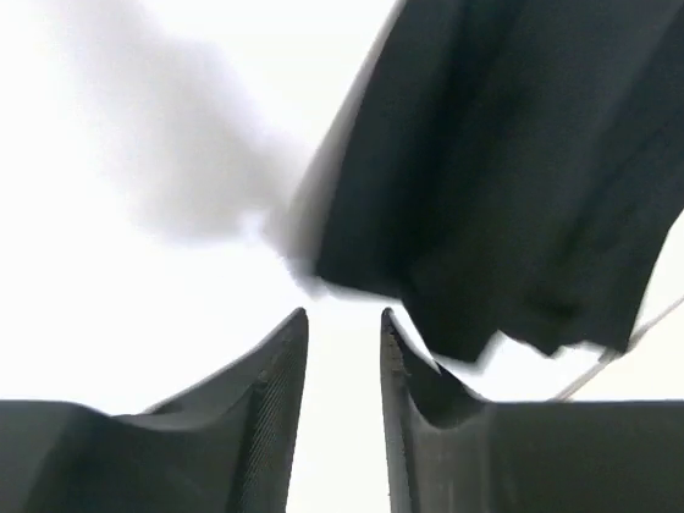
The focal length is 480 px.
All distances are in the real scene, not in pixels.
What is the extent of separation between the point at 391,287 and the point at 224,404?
0.130 meters

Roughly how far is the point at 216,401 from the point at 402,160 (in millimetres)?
119

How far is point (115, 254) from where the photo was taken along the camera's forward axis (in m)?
0.145

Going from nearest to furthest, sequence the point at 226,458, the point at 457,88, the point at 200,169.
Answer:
the point at 226,458 < the point at 200,169 < the point at 457,88

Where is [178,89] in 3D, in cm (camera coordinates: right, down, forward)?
(-4.3, -4.4, 12.9)

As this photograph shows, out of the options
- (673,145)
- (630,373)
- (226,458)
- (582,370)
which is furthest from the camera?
(630,373)

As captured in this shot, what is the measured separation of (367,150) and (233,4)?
63 mm

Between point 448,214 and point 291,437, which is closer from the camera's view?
point 291,437

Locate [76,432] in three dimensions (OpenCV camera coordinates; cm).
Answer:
(-2.0, 1.3, 3.6)

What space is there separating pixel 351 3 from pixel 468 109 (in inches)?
2.21

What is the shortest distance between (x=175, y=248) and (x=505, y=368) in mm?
235

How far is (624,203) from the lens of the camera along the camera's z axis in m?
0.239

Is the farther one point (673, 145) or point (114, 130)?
point (673, 145)

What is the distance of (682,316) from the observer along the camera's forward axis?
416 mm

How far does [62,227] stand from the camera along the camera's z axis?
134mm

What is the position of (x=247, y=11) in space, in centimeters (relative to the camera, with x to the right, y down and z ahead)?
(-2.5, -6.5, 12.7)

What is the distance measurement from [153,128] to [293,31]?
4.7cm

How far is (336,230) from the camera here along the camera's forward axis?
0.179 metres

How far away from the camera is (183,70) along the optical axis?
0.418ft

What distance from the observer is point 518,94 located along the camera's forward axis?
6.60 inches

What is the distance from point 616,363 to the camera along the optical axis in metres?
0.395

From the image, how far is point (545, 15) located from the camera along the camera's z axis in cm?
16.2

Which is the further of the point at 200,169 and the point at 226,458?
the point at 200,169
